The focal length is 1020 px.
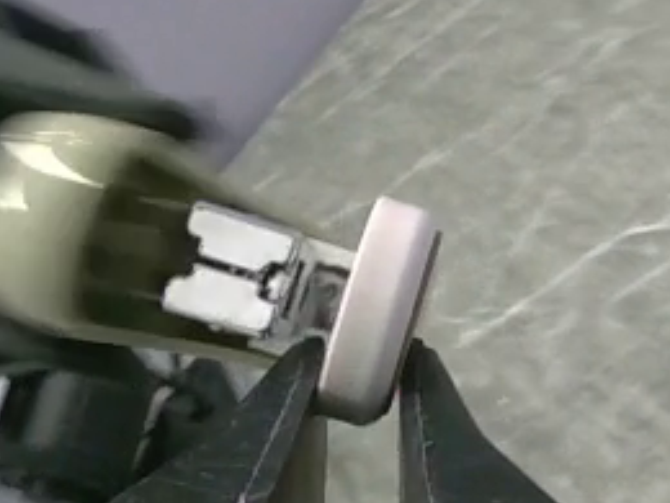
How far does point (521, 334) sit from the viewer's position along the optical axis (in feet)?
1.618

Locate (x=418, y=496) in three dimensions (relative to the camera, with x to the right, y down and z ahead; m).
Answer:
(0.008, 0.022, 0.092)

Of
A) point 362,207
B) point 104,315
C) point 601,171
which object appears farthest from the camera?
point 362,207

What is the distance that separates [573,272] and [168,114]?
0.372 meters

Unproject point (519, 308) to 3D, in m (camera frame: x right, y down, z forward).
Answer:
(0.092, 0.028, 0.502)

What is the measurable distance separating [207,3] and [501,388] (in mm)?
396

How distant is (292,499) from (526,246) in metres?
0.430

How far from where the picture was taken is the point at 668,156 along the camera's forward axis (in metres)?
0.478

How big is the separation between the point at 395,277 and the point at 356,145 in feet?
1.777

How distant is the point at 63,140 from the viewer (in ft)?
0.430

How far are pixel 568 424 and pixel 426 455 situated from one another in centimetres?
36.8

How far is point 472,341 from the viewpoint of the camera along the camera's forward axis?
0.513m

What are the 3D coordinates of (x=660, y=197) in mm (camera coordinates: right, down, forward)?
(154, -25, 469)

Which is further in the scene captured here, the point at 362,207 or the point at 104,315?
the point at 362,207

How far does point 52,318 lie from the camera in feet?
0.439

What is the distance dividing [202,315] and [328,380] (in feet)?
0.074

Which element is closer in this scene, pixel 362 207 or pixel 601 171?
pixel 601 171

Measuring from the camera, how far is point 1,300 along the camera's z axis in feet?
0.440

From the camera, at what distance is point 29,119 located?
137mm

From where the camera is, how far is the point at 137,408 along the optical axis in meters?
0.516

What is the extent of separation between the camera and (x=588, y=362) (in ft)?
1.497

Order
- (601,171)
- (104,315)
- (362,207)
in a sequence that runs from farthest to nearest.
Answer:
(362,207) > (601,171) > (104,315)
